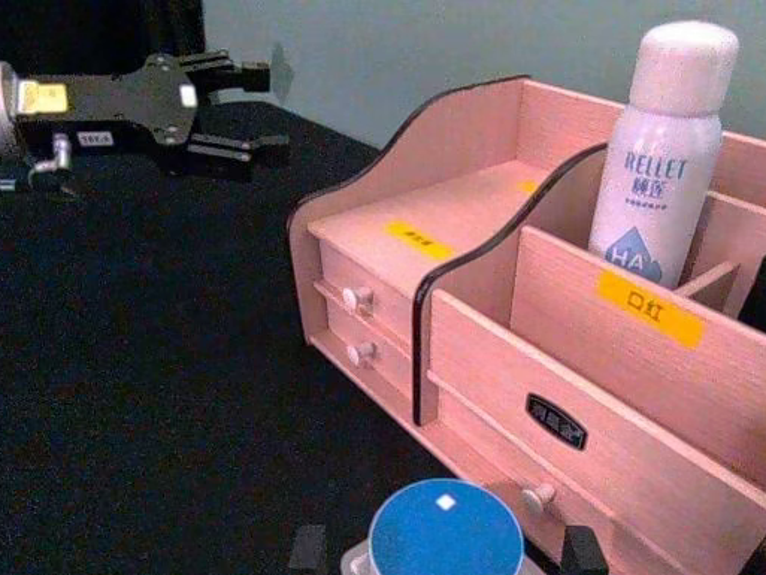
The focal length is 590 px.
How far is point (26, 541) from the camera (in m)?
0.266
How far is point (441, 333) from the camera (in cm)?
27.3
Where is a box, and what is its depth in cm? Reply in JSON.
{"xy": [615, 405], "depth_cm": 20.5}
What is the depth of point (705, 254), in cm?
27.8
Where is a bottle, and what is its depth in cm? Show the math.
Position in the image: (668, 157)
Edge pixels: (612, 132), (715, 163)
Apparent size = sqrt((715 - 612)**2 + (163 - 132)**2) = 108 px
Physical size ~ 4.2 cm
Depth = focal length * physical size / apparent size = 590 * 4.2 / 108 = 22.9 cm
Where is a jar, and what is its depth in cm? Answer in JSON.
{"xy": [444, 568], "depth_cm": 19.4}
